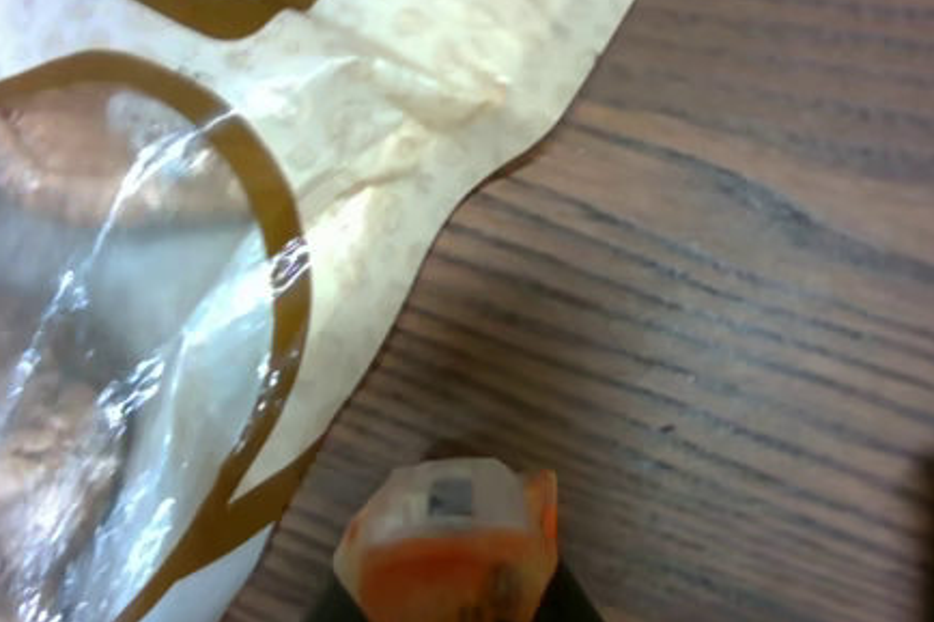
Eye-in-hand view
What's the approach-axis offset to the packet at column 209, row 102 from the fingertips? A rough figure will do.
About 3 centimeters along the axis.
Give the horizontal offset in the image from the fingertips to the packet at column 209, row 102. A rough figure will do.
Something like 4 centimeters to the left.
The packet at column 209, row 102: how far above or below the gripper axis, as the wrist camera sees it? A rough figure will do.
Approximately 6 centimeters up.
